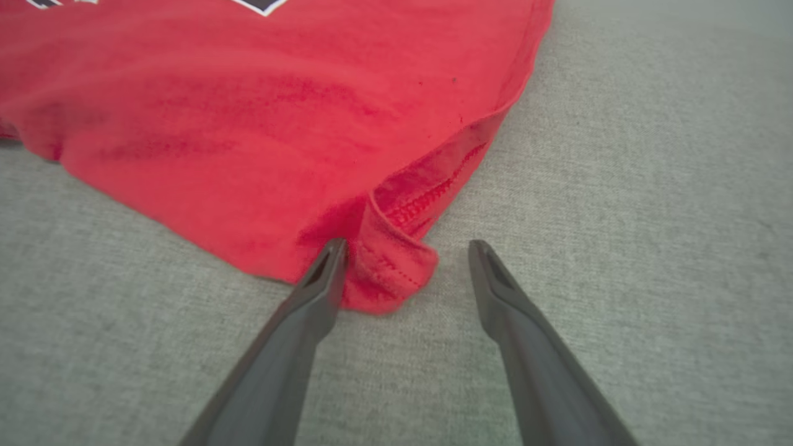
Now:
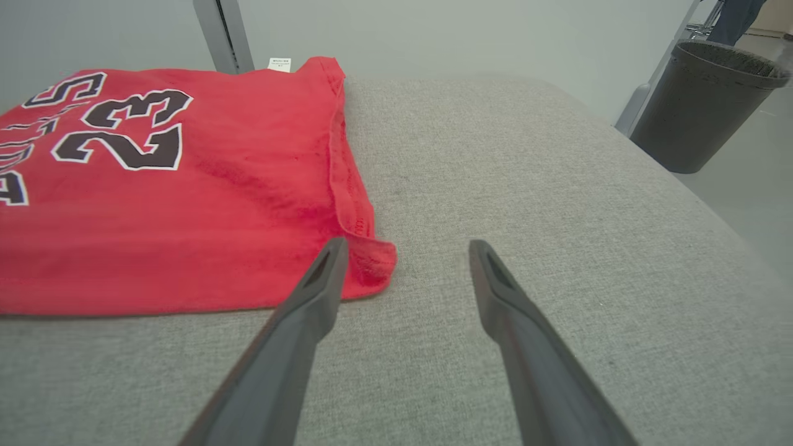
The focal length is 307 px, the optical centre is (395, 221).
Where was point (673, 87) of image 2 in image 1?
out of view
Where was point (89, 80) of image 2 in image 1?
out of view
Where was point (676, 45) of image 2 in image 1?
out of view
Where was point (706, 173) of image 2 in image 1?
out of view
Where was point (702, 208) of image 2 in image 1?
out of view
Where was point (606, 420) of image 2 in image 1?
on the gripper
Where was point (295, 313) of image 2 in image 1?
on the gripper
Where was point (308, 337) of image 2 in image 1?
on the gripper
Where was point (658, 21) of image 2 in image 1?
out of view
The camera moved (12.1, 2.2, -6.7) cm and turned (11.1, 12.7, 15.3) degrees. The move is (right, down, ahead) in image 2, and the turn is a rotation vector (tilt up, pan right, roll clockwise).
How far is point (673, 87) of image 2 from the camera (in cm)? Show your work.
In image 1: out of view, so can't triangulate
Estimated depth ≈ 76.5 cm
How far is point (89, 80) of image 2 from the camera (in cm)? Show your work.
In image 1: out of view, so can't triangulate
Estimated depth ≈ 25.1 cm
